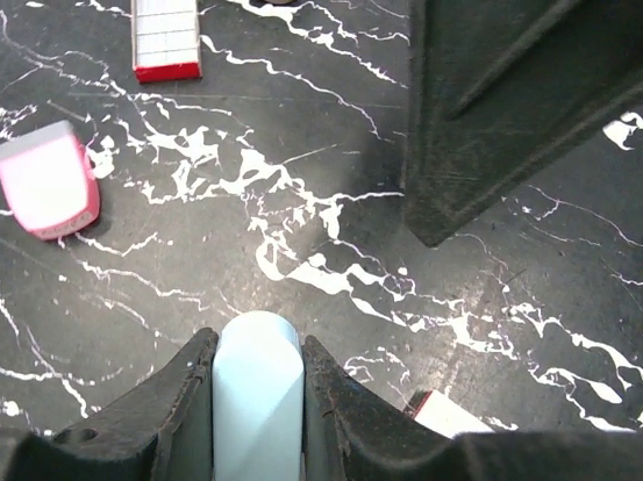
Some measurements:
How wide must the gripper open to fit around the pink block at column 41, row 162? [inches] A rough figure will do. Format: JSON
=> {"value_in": 2}
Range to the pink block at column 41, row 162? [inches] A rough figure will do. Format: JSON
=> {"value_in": 10}
